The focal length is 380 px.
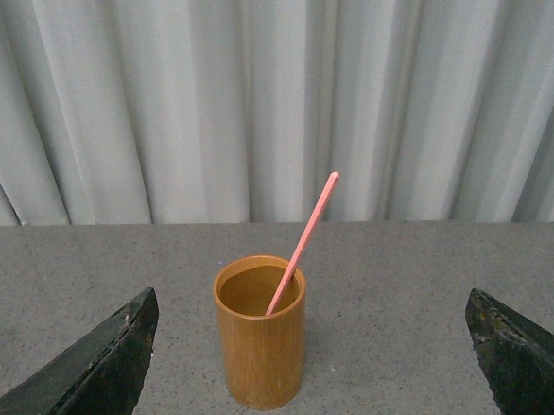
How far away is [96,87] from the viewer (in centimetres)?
52.5

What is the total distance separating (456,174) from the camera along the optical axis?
2.087 ft

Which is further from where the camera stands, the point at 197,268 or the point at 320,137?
the point at 320,137

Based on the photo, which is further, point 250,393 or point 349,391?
point 349,391

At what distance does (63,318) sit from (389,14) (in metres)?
0.582

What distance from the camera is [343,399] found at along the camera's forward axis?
369 millimetres

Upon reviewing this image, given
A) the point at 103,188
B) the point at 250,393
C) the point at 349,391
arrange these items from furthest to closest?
1. the point at 103,188
2. the point at 349,391
3. the point at 250,393

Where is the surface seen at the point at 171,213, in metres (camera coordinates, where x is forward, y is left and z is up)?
(0.658, 0.185, -0.010)

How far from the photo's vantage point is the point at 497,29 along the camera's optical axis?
52.6cm

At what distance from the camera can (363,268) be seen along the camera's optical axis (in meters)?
0.546

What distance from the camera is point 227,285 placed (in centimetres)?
34.6

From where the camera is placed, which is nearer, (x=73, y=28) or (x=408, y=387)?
(x=408, y=387)

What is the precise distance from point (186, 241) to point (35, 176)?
262 mm

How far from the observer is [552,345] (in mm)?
75

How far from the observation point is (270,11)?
20.41 inches

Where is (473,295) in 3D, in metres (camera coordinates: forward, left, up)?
(0.098, -0.051, -0.023)

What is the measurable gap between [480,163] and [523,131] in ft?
0.274

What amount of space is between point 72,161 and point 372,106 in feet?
1.578

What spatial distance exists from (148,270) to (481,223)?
0.556 meters

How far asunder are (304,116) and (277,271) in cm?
29.5

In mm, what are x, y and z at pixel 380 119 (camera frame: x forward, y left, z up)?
(588, -161, 137)

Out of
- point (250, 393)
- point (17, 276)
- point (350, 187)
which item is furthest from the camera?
point (350, 187)

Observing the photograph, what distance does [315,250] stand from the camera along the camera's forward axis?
1.920 ft
